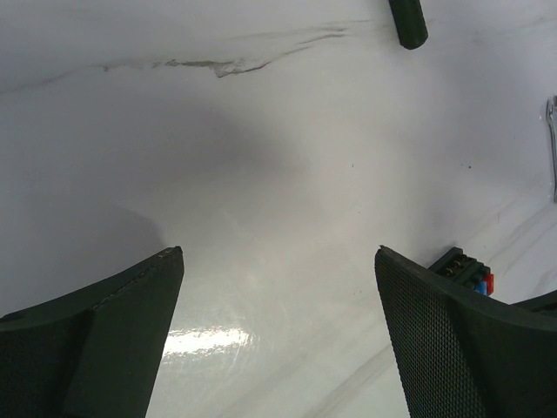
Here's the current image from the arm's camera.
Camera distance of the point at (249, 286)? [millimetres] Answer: 187 mm
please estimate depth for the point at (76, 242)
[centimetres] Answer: 13.4 cm
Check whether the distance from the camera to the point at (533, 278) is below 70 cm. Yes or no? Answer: yes
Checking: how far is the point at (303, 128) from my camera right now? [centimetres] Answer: 19.6 cm
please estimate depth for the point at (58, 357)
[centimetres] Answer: 6.9 cm
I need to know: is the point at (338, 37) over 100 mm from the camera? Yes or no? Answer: yes
